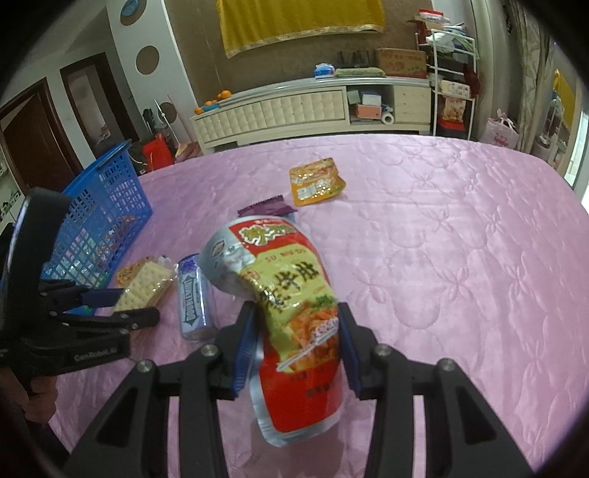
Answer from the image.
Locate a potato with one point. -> I can't spot any potato.
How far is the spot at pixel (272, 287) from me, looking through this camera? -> 10.2 cm.
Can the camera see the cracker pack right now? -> Yep
